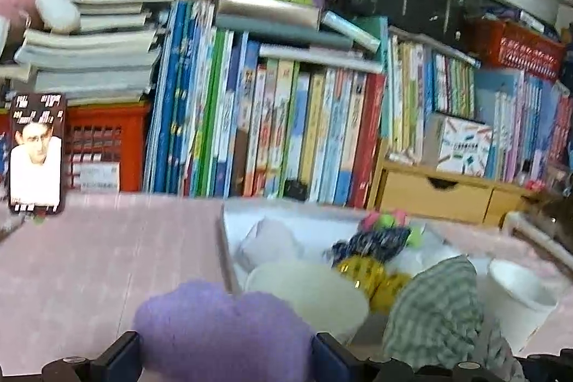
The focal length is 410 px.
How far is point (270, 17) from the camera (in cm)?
54.8
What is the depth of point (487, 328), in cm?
16.5
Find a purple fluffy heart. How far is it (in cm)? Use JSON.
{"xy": [243, 352], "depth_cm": 13.1}
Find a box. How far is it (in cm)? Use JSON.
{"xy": [455, 145], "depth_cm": 61.7}
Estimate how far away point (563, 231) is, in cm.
50.7
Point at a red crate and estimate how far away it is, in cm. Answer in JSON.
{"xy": [501, 43], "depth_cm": 58.9}
